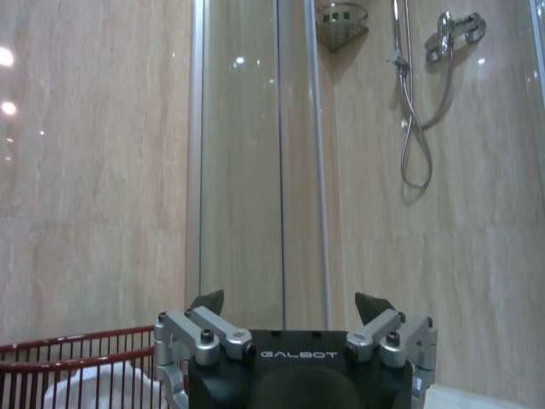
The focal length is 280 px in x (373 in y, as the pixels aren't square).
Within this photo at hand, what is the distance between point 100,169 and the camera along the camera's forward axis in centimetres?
75.9

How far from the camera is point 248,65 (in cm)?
75.7

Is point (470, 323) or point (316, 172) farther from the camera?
point (470, 323)

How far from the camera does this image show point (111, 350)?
26.74 inches

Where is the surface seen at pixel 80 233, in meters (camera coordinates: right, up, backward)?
(-0.504, -0.049, -0.711)

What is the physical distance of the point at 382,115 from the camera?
138.4 centimetres

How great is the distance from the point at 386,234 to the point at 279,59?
872mm

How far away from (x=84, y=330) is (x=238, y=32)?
2.228 feet

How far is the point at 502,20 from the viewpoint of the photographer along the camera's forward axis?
1.086 m

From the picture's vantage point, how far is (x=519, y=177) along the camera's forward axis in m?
0.999

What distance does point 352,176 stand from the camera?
1.459m

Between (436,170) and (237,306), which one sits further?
(436,170)

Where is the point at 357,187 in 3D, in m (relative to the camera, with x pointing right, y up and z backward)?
(0.415, 0.083, -1.433)

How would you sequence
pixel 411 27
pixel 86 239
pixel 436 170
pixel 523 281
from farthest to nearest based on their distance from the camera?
pixel 411 27 → pixel 436 170 → pixel 523 281 → pixel 86 239

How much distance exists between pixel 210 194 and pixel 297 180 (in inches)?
14.30

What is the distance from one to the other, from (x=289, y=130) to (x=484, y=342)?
959mm

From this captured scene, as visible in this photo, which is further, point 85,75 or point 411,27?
point 411,27

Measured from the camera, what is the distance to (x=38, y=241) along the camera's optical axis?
65.5 centimetres

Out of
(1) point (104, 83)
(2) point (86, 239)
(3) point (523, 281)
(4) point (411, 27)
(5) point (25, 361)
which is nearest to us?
(5) point (25, 361)

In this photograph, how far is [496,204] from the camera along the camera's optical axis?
1.039m

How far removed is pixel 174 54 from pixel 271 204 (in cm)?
57.4

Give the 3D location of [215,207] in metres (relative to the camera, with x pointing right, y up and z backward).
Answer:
(-0.195, 0.003, -0.883)

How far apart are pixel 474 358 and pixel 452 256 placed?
0.287 m
